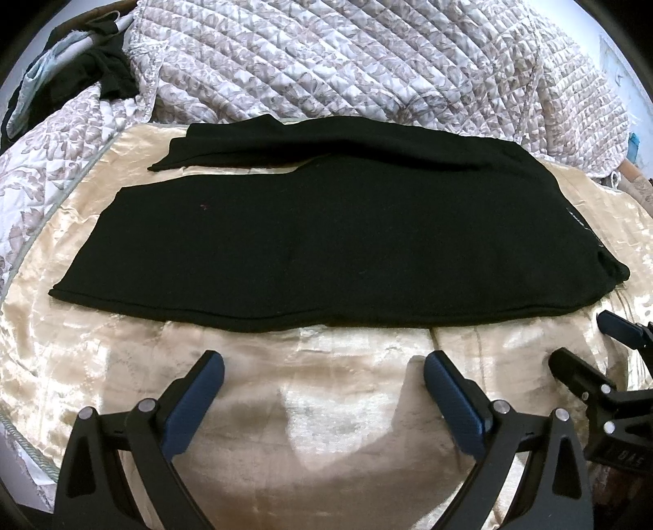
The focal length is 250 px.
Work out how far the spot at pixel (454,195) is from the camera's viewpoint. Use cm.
19.4 cm
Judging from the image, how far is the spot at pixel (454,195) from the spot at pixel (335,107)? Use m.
0.278 m
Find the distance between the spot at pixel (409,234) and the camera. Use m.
0.157 m
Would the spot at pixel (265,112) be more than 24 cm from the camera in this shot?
yes
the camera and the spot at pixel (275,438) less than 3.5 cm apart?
no
